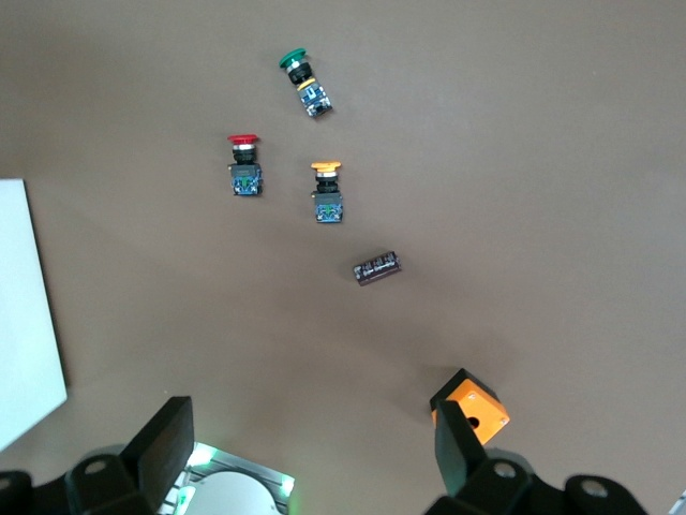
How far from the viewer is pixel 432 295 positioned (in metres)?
0.60

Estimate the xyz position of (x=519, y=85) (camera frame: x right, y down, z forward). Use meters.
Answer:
(0.219, -0.219, 0.519)

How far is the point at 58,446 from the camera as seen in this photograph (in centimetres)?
71.2

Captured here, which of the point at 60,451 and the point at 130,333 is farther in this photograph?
the point at 60,451

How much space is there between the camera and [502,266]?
0.58 meters

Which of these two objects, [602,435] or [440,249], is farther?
[602,435]

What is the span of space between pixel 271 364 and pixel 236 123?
356 mm

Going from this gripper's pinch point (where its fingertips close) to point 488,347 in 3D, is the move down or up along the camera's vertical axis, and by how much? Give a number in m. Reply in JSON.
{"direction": "down", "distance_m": 0.070}

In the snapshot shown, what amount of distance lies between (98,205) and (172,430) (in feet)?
1.87

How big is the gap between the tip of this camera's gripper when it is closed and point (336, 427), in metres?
0.54

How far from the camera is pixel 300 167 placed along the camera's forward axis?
0.56 m

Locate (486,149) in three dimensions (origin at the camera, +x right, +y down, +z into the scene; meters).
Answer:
(0.184, -0.143, 0.541)

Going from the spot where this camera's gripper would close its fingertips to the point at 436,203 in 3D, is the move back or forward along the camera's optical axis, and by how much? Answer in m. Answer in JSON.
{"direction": "forward", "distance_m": 0.400}

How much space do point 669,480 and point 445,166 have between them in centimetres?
61.0

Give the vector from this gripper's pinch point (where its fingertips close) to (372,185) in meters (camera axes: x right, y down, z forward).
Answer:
(0.047, -0.160, 0.399)

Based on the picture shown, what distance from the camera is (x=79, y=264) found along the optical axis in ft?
2.04

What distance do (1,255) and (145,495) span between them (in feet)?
2.01

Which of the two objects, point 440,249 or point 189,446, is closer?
point 189,446

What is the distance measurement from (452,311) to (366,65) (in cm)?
35.5

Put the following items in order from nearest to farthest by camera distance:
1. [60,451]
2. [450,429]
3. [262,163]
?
[450,429]
[262,163]
[60,451]

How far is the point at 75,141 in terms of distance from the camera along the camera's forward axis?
574mm

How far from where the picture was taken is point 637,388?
0.61 meters

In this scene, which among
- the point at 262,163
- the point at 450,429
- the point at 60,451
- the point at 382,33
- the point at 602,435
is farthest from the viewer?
the point at 60,451

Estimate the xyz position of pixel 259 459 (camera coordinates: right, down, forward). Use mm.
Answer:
(-143, 335, 689)

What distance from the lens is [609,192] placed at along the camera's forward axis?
545 mm

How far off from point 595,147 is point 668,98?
99 millimetres

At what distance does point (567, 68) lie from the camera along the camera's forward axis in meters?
0.51
